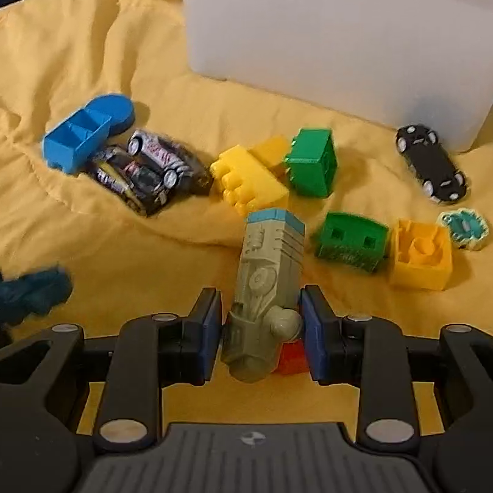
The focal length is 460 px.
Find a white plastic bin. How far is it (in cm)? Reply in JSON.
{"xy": [356, 27], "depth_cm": 27.3}
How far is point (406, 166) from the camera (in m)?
0.297
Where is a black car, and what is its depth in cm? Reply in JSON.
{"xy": [434, 164], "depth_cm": 28.1}
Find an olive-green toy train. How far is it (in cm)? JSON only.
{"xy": [267, 264], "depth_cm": 13.7}
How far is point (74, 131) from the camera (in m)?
0.269
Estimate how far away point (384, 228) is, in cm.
23.6
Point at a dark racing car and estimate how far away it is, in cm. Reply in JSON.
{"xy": [150, 172], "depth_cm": 25.7}
